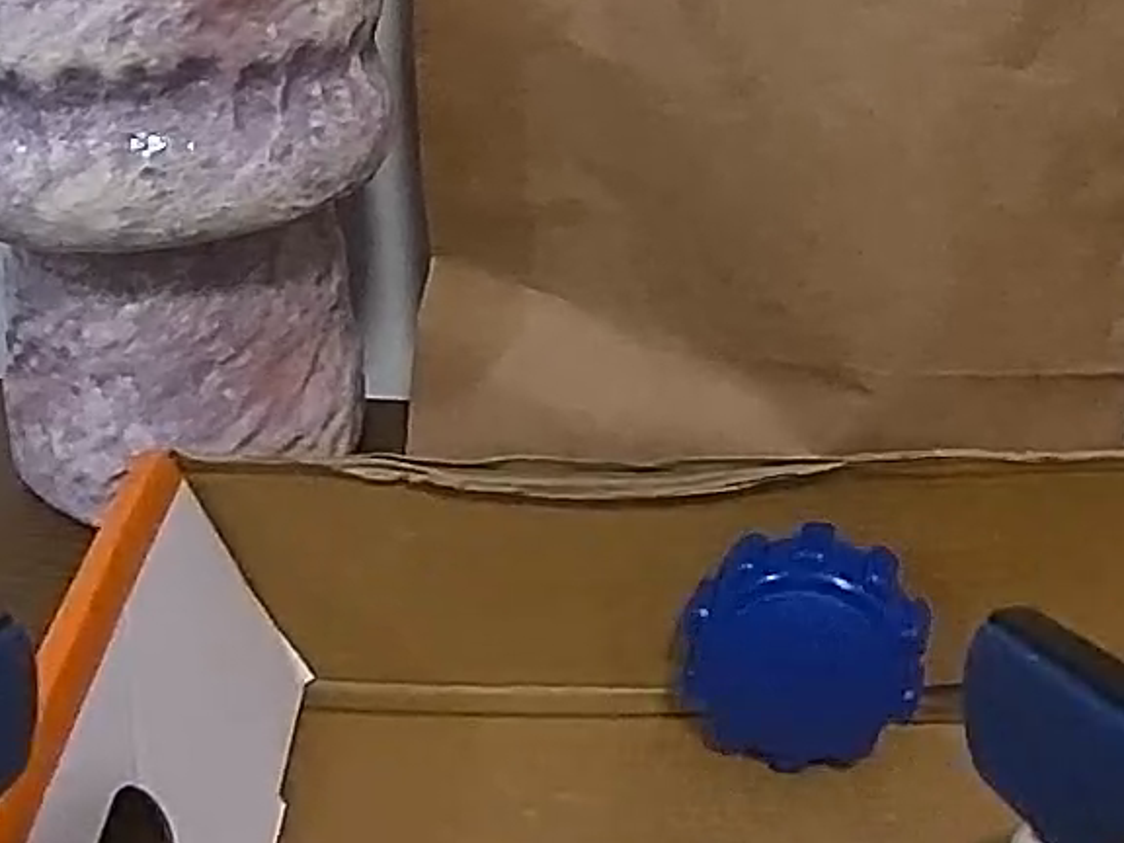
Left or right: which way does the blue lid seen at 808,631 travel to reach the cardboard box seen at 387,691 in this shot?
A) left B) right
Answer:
A
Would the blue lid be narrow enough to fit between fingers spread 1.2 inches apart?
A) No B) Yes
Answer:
A
